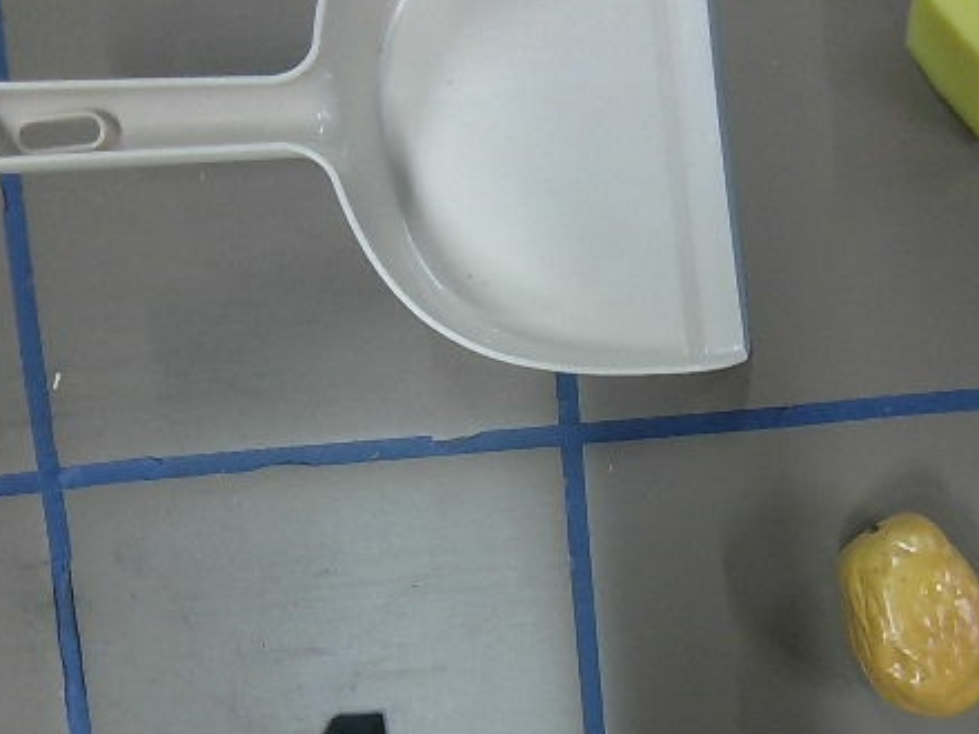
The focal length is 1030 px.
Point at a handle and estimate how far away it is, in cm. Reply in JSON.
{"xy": [248, 116], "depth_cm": 40.1}
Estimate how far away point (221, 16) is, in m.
0.459
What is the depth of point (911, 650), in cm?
44.5
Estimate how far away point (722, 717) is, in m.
0.483
